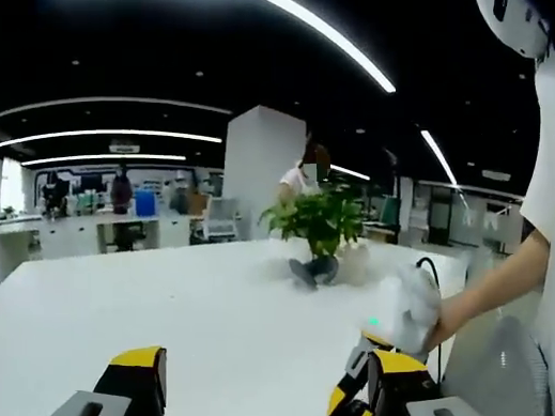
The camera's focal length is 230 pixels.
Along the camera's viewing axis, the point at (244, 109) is 3334 millimeters out.
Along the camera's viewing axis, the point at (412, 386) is 57 millimeters out.
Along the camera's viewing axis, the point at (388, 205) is 1942 millimeters out.
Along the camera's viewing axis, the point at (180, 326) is 393 millimeters out.
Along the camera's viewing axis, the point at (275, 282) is 705 millimeters out.
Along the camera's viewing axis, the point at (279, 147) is 3108 millimeters out.
